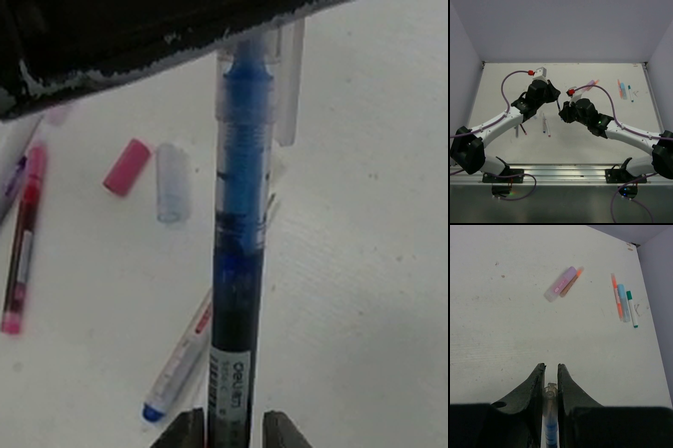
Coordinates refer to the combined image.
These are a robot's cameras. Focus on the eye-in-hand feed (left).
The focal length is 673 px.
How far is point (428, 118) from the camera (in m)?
0.320
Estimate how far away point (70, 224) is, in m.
0.373
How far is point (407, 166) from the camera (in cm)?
31.8
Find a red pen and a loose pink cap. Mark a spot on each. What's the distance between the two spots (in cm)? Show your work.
Red pen: at (23, 242), depth ≈ 37.2 cm
Loose pink cap: at (126, 166), depth ≈ 36.2 cm
Difference in the image plane ≈ 7.2 cm
Depth difference = 37.2 - 36.2 = 1.0 cm
Total distance = sqrt(difference in the image plane^2 + depth difference^2) = sqrt(7.2^2 + 1.0^2) = 7.3 cm
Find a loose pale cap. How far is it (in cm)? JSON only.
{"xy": [173, 183], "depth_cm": 35.2}
